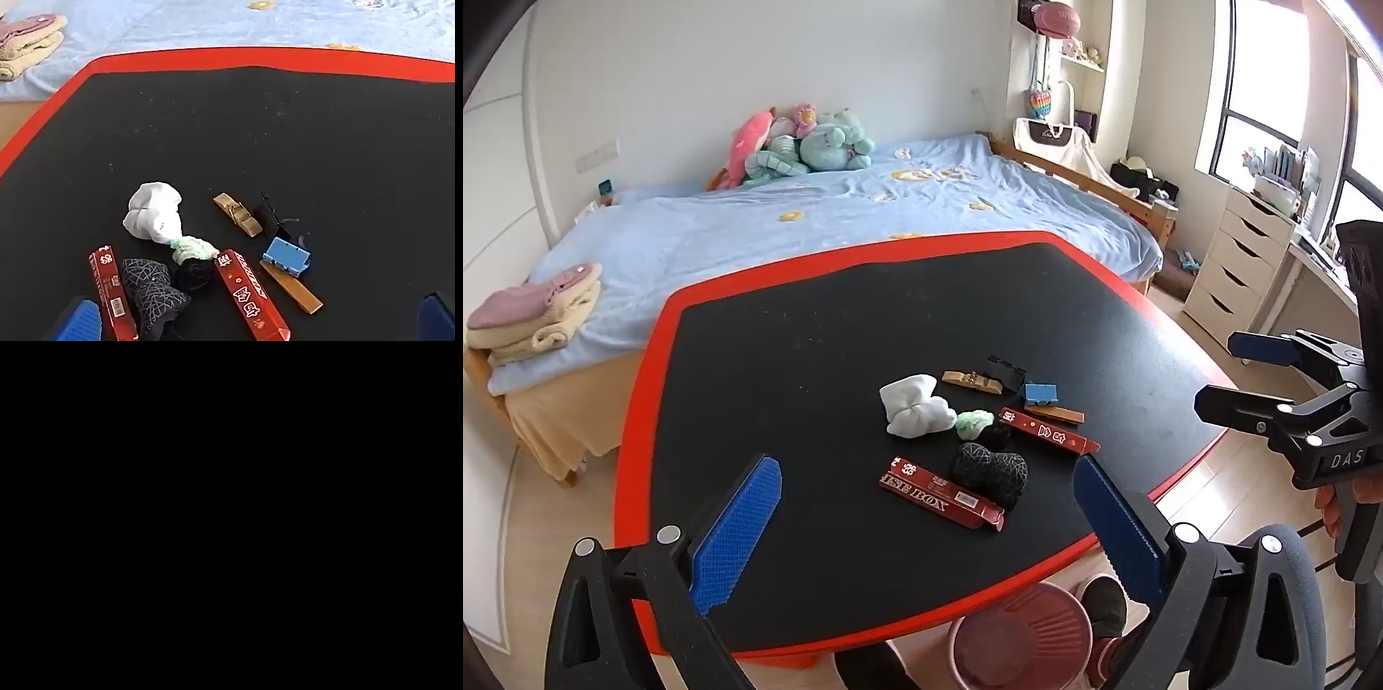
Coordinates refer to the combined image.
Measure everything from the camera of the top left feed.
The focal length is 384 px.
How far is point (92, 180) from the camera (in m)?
0.388
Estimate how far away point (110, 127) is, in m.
0.457
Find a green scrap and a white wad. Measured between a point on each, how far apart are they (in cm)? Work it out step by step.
Green scrap: at (194, 249), depth ≈ 29.1 cm
White wad: at (154, 212), depth ≈ 30.1 cm
Gap across the image ≈ 4.4 cm
Depth gap = 30.1 − 29.1 = 1.0 cm
Total distance = √(gap across the image² + depth gap²) = √(4.4² + 1.0²) = 4.5 cm
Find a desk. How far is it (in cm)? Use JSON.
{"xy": [381, 162], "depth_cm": 36.2}
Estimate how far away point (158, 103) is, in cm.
48.1
